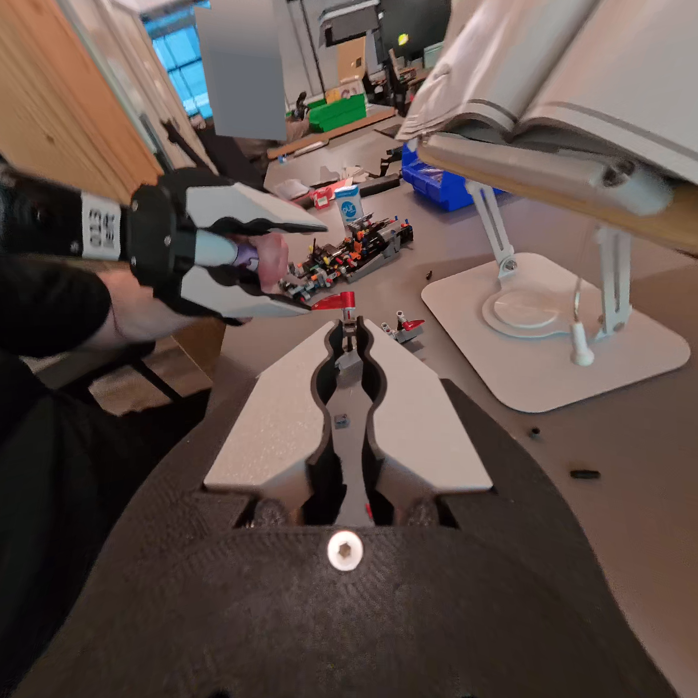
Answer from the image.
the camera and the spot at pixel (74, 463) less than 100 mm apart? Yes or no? No
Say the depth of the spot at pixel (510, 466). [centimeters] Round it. About 7 cm
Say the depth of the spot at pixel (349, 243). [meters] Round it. About 0.50 m
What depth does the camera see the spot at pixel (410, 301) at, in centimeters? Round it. About 40 cm
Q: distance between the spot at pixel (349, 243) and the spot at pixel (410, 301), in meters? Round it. About 0.17 m
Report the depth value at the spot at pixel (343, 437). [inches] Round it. About 11 in
